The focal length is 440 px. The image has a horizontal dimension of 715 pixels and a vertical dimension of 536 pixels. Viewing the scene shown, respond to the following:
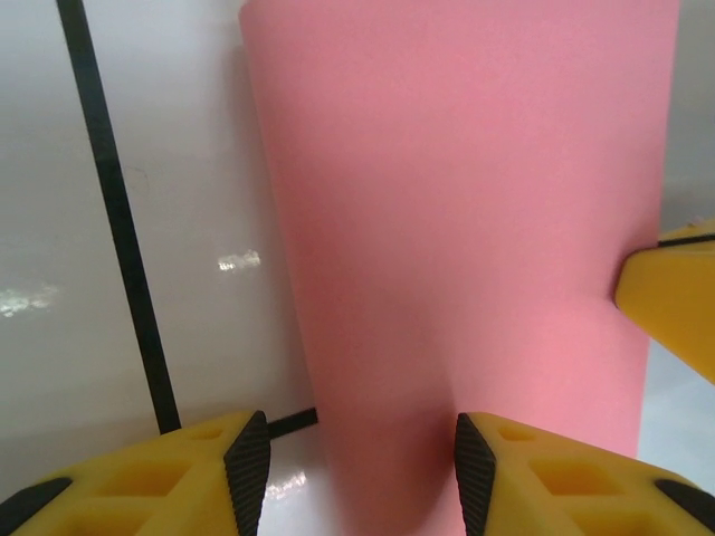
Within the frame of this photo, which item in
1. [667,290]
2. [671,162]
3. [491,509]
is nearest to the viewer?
[491,509]

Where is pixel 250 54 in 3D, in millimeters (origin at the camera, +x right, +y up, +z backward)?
(-18, 38, -78)

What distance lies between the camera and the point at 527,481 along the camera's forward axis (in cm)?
6.3

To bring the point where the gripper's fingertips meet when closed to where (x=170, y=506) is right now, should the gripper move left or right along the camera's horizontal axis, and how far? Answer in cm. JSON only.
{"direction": "left", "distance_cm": 2.6}

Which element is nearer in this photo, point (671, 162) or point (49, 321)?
point (49, 321)

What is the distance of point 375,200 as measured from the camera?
0.083m

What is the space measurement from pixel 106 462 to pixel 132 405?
1.6 centimetres

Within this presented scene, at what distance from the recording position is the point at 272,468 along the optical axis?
97 mm

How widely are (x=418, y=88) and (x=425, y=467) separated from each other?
0.079 meters

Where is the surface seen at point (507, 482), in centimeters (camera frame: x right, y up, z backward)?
(2.2, -3.1, -6.4)

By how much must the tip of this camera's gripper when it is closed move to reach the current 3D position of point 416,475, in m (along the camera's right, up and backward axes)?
(0.012, -0.011, -0.003)

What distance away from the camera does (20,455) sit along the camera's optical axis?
0.077 metres

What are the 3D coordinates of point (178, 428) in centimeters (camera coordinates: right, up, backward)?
(-3.5, -3.2, -8.8)

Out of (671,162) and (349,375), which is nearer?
(349,375)

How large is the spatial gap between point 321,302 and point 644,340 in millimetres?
96

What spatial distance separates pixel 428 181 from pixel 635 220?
64 mm

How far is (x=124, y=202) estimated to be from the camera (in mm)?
81

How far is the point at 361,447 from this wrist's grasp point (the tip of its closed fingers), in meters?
0.003

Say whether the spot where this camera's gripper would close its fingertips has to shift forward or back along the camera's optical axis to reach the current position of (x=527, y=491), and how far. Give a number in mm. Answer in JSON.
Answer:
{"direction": "back", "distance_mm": 34}

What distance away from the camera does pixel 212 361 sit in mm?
90

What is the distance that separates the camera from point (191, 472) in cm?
6.6

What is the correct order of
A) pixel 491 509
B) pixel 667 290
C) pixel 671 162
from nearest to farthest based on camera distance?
pixel 491 509
pixel 667 290
pixel 671 162

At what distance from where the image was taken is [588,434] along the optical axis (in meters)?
0.120

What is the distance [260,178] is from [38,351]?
51mm

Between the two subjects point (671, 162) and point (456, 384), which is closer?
point (456, 384)

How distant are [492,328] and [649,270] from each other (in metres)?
0.039

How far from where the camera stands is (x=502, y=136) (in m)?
0.093
